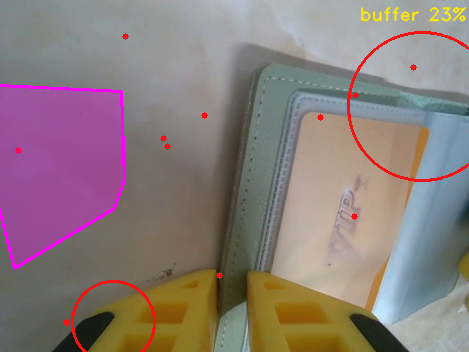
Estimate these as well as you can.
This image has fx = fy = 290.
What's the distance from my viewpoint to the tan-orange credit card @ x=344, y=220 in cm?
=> 10.4 cm
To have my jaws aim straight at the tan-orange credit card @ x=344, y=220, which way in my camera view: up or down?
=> up
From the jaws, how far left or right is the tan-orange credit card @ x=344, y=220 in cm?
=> 4.1 cm to the right
